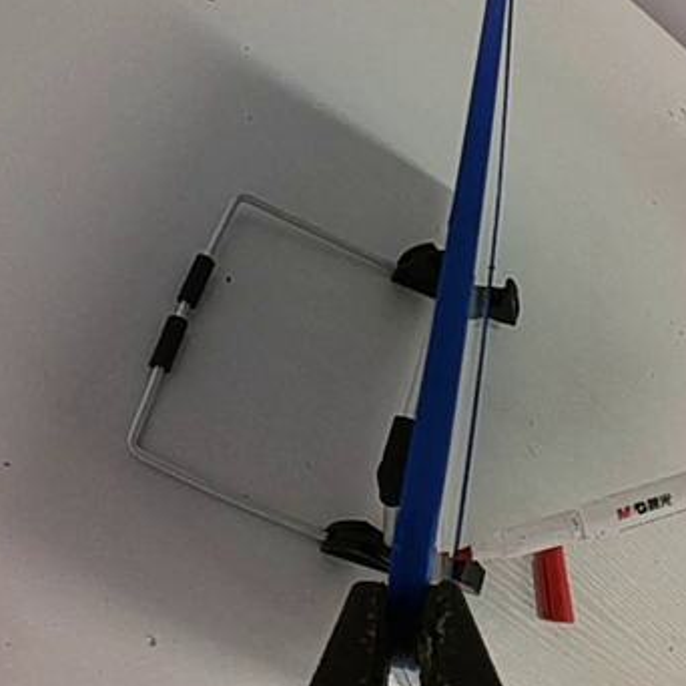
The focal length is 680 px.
### Which way is the white marker at (684, 490) from the fingertips, left or right, and how far? (in centimetres)
Estimate: 7.0 centimetres right.

### Along the line the hand is pointing, how far ahead of the fingertips does the white marker at (684, 490) lie? (in centimetres)
The white marker at (684, 490) is 5.7 centimetres ahead.

